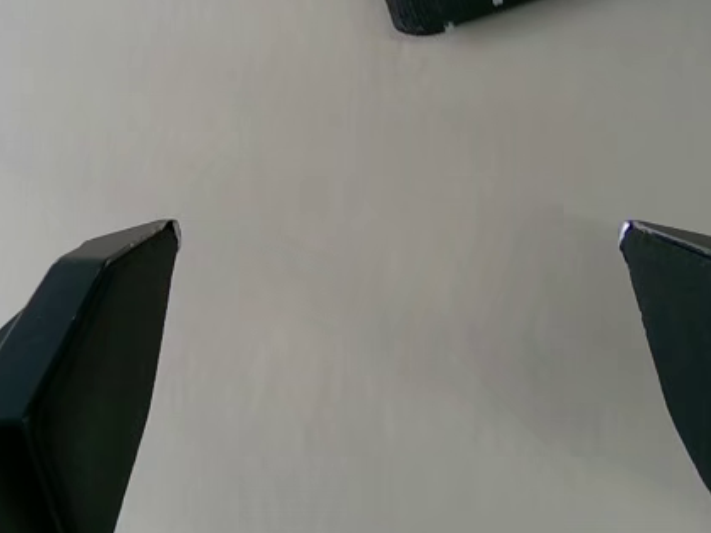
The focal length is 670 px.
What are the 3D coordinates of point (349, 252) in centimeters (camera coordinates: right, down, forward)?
(-0.1, -0.3, 14.2)

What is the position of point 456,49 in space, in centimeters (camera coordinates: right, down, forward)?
(2.2, -4.7, 14.2)

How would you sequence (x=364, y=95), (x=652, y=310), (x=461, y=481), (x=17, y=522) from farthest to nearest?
1. (x=364, y=95)
2. (x=461, y=481)
3. (x=652, y=310)
4. (x=17, y=522)

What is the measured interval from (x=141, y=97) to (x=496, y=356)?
0.356 ft

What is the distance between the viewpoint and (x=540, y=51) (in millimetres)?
135

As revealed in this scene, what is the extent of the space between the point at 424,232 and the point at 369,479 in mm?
50

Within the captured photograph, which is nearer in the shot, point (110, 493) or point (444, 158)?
point (110, 493)

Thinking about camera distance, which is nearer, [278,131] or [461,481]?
[461,481]

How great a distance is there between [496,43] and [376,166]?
36 millimetres

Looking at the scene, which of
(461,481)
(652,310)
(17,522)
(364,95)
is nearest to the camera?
(17,522)

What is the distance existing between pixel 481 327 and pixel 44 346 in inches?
3.29

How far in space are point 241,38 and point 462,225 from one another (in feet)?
0.240

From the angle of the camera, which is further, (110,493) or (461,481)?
(461,481)

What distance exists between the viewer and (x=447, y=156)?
0.139m

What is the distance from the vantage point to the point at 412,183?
141 mm

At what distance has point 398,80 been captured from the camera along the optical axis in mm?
145

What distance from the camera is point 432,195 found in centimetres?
13.9

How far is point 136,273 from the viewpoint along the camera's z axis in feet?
0.274

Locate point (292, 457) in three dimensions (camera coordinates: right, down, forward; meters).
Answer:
(-0.013, 0.038, 0.138)

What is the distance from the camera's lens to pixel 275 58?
0.156m

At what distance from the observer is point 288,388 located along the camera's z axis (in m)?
0.140

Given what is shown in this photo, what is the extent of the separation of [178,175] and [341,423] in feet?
0.230

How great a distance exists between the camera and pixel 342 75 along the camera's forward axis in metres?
0.150
